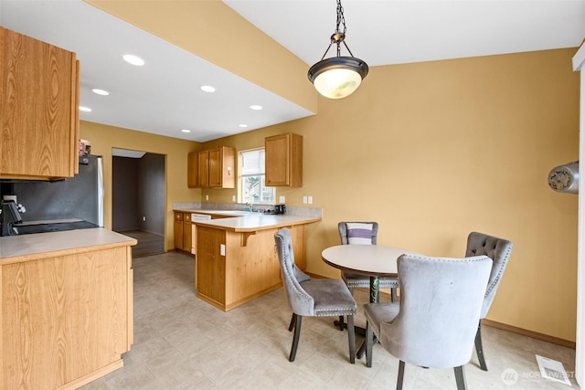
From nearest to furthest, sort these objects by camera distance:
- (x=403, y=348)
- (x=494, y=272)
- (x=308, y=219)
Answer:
1. (x=403, y=348)
2. (x=494, y=272)
3. (x=308, y=219)

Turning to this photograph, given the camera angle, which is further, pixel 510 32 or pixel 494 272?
pixel 510 32

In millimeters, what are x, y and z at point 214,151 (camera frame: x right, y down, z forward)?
(-1549, -870, 4801)

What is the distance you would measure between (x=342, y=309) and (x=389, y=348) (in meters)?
0.44

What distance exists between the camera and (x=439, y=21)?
6.77 feet

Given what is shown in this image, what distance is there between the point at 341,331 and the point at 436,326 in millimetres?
1211

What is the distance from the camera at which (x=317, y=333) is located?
2197 mm

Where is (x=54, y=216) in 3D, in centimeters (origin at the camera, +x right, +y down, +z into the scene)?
(-299, 28, 304)

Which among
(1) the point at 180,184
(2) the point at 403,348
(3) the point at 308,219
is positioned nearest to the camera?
(2) the point at 403,348

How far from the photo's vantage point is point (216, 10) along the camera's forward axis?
2.08 meters

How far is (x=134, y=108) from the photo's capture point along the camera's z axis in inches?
129

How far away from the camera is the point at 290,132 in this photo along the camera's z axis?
3719mm

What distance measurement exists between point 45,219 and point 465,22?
4.93m

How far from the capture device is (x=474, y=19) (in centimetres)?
198

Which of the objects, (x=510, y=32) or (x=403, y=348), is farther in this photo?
(x=510, y=32)

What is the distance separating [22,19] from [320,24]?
2193mm

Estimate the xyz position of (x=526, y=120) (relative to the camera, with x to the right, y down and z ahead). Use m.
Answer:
(2.13, -0.68, 2.21)

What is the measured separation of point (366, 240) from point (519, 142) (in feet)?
5.55

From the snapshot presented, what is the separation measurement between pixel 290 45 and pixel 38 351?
10.8ft

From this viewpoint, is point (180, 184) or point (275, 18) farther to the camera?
point (180, 184)

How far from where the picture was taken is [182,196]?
5250mm

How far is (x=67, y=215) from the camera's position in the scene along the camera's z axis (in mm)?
3129

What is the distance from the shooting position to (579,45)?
201 cm
